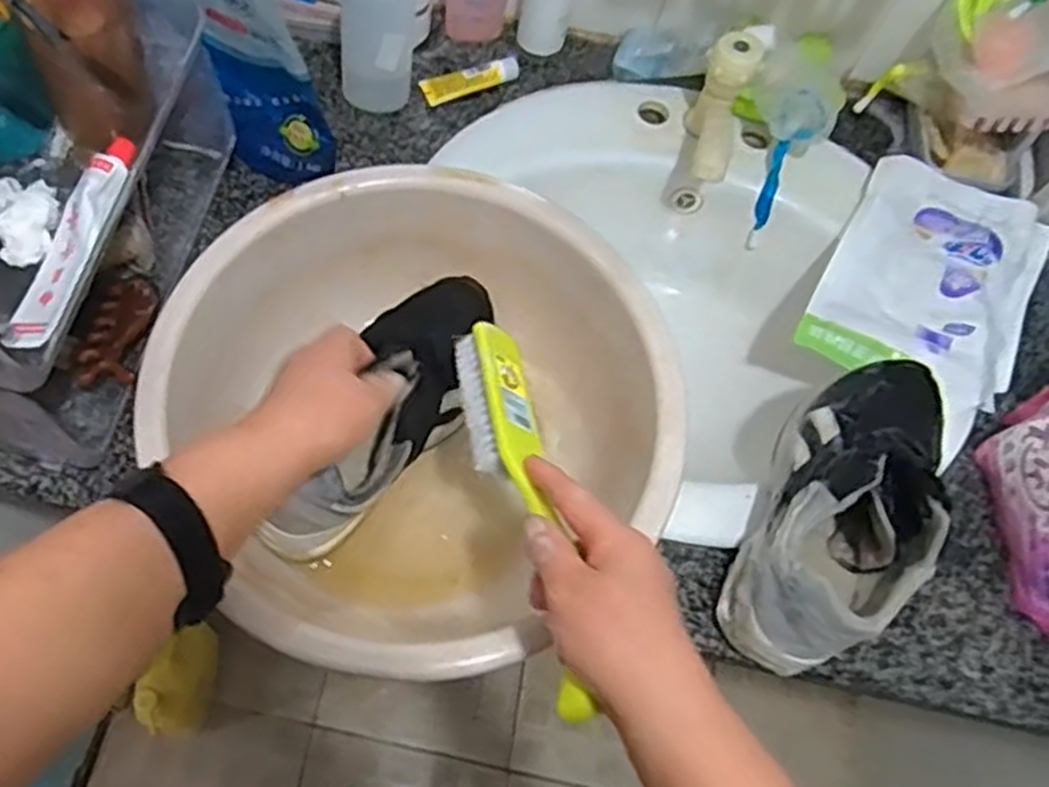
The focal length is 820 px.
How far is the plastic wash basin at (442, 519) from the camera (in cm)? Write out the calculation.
Edges: (133, 424), (686, 424)
Physical span ≈ 37.2 cm
Apparent span = 686 - 133 = 553 px
Distance from the camera = focal length * physical span / apparent span = 820 * 37.2 / 553 = 55.2 cm
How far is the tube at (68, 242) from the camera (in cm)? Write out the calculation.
Edges: (127, 139), (24, 348)
Physical span ≈ 14.7 cm
Apparent span = sqrt((127 - 24)^2 + (348 - 139)^2) = 233 px
Distance from the camera = focal length * physical span / apparent span = 820 * 14.7 / 233 = 51.7 cm
